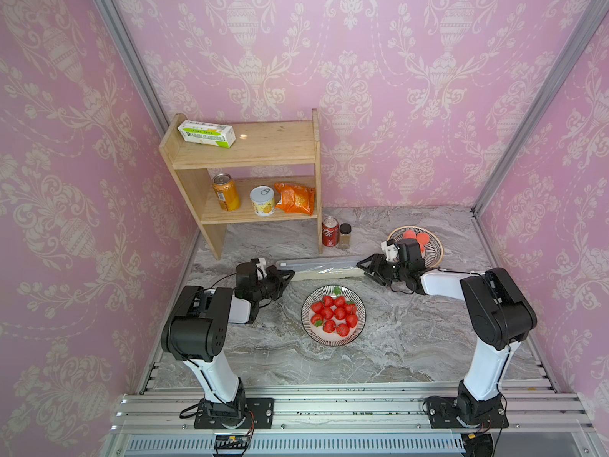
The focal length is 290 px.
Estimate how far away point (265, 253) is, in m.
1.09
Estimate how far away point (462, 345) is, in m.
0.87
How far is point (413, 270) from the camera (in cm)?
80.2
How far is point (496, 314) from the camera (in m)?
0.52
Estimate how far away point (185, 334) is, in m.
0.49
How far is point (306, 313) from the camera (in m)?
0.91
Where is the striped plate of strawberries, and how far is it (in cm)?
(318, 334), 87.2 cm
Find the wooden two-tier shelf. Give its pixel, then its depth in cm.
(190, 167), 74.2 cm
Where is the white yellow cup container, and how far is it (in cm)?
(263, 199), 88.0 cm
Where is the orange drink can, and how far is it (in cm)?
(227, 190), 85.2 cm
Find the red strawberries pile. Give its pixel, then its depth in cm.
(339, 314), 89.3 cm
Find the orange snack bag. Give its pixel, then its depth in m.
(294, 199), 0.900 m
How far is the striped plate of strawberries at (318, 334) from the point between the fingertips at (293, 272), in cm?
21.9
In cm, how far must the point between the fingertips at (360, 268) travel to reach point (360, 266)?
4.0
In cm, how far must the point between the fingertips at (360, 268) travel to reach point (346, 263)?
5.5
